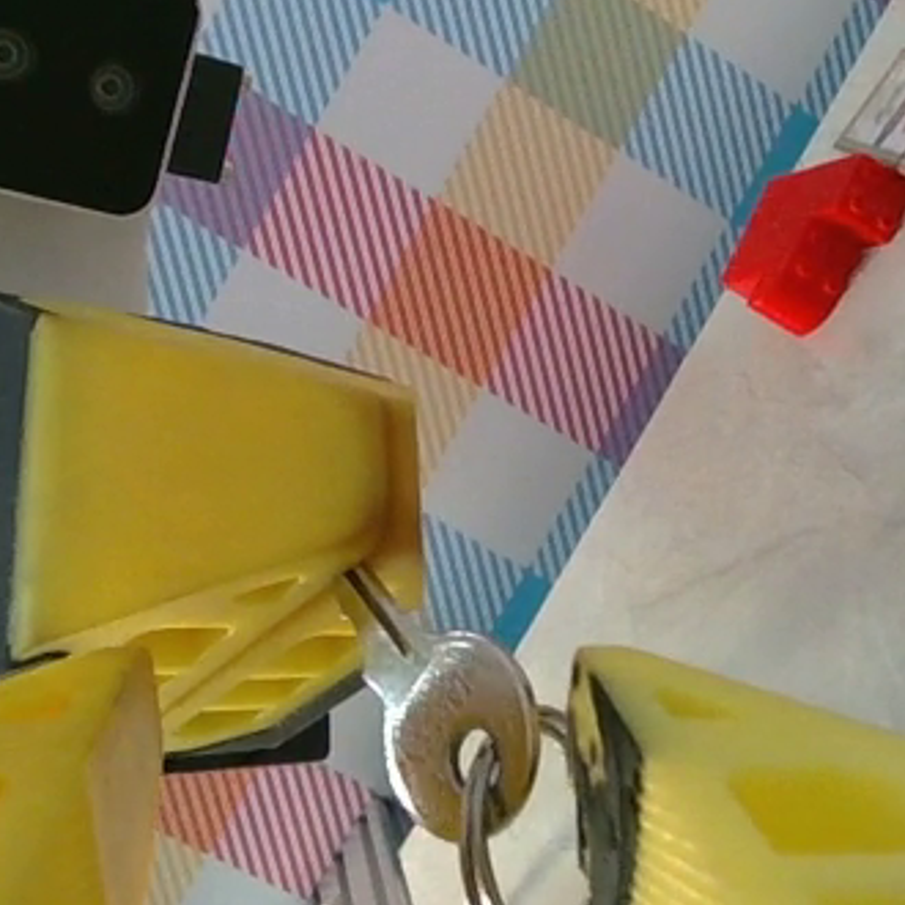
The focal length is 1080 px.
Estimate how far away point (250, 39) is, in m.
0.656
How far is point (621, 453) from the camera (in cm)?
69.8
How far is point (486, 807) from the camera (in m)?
0.086
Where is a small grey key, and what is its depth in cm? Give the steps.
Pixel: (445, 686)
Endpoints: (383, 711), (524, 675)
Span in pixels = √((524 − 383)² + (711 − 675)²) = 146 px
True span ≈ 1.2 cm
Distance from the camera = focal length × true span ÷ span in pixels = 1080 × 1.2 ÷ 146 = 8.9 cm
